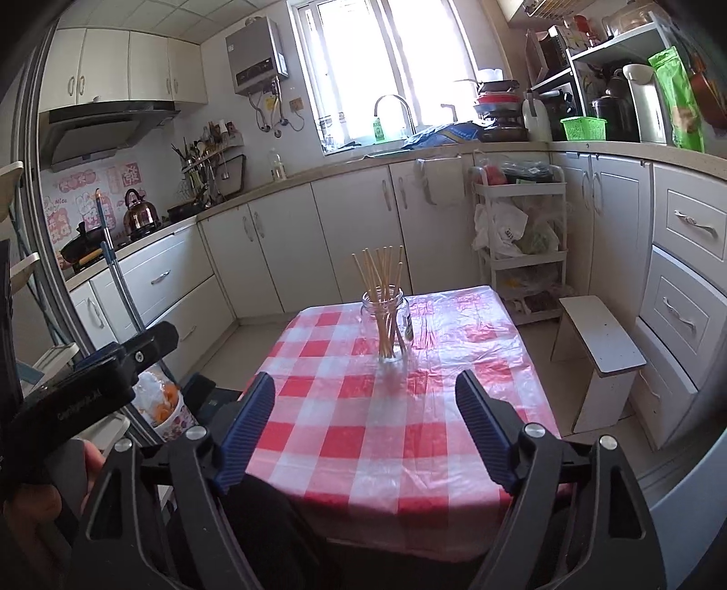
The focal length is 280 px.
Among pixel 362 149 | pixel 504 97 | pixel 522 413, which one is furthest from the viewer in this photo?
pixel 362 149

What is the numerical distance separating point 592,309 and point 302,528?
952mm

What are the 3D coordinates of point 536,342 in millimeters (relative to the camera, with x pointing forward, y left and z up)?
(993, -704, -159)

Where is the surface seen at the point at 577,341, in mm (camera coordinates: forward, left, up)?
(794, -766, -133)

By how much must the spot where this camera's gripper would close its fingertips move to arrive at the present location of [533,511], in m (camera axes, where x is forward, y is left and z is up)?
(-0.084, -0.041, -0.015)

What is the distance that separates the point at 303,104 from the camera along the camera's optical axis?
1460 millimetres

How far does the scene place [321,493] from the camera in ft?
0.900

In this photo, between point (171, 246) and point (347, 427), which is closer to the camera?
point (347, 427)

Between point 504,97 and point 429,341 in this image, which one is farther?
point 504,97

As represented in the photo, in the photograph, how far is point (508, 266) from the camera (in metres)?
0.974

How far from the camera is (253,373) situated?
1268mm

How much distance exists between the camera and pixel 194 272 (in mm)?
1365

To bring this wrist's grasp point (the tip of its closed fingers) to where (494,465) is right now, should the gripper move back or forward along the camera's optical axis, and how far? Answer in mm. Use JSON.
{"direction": "back", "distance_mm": 54}

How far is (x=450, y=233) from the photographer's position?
3.888ft

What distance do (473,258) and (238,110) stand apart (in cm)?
183.9

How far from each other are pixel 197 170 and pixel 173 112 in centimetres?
52.5

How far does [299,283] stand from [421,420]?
4.085 feet

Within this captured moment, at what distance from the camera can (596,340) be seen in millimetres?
577

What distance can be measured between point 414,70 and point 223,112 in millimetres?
1370

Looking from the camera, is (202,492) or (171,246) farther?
(171,246)

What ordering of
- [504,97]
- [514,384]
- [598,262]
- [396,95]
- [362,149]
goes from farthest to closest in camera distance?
[362,149] > [396,95] > [504,97] > [598,262] > [514,384]

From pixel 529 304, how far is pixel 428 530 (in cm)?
108.8

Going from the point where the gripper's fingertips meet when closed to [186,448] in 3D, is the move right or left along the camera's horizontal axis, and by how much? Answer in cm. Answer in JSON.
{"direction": "left", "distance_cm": 5.7}

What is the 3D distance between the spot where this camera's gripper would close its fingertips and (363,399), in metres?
0.312

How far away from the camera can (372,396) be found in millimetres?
421

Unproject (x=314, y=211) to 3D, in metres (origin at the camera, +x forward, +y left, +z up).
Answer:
(1.274, 0.245, 0.445)

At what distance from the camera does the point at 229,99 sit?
143.8cm
